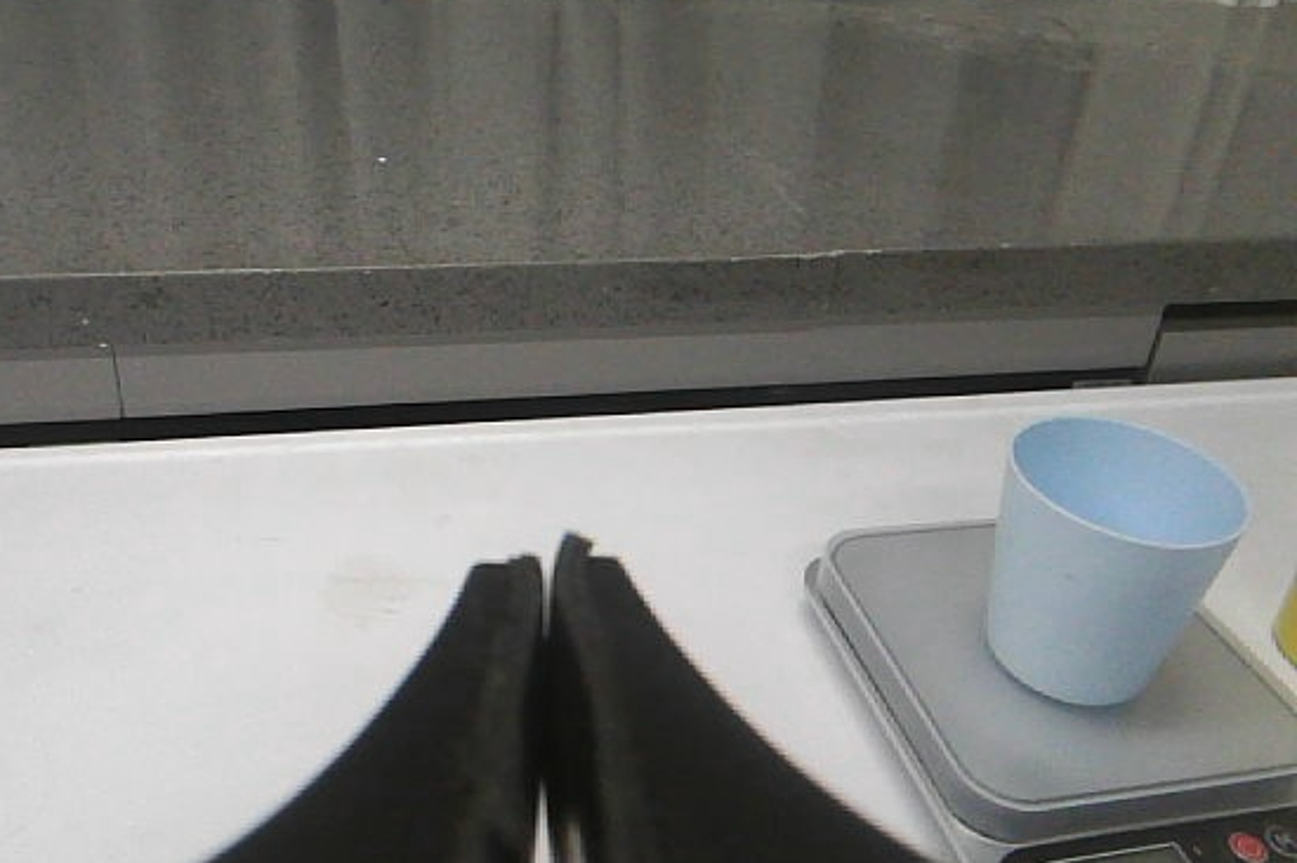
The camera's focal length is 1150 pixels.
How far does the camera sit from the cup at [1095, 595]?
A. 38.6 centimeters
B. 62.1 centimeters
A.
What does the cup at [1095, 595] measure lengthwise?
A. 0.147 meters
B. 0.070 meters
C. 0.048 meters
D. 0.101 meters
D.
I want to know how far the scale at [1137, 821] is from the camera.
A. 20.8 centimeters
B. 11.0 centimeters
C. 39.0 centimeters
C.
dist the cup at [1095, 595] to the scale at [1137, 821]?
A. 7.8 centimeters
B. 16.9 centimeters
A.
